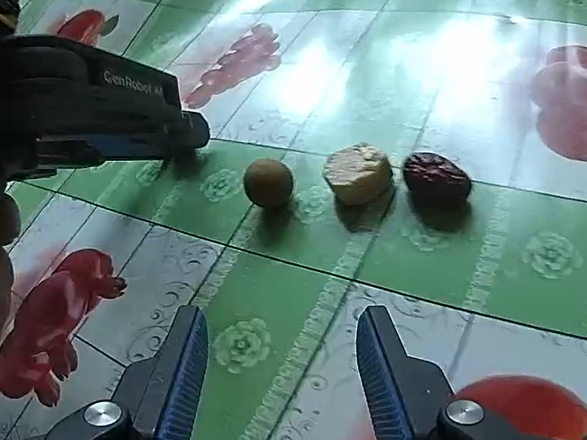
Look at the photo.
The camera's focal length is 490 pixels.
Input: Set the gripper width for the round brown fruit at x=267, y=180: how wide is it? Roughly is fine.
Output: About 2 cm.
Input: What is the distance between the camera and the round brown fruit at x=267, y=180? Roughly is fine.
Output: Around 21 cm.
